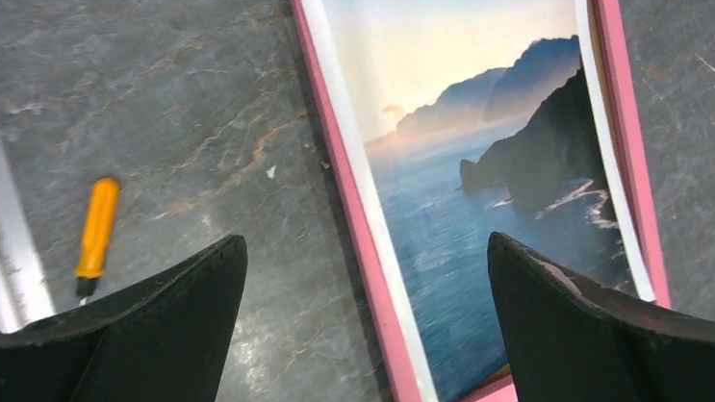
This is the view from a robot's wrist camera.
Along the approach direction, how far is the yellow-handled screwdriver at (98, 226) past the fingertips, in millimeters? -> 97 mm.
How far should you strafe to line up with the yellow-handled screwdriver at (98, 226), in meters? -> Left 0.20 m.
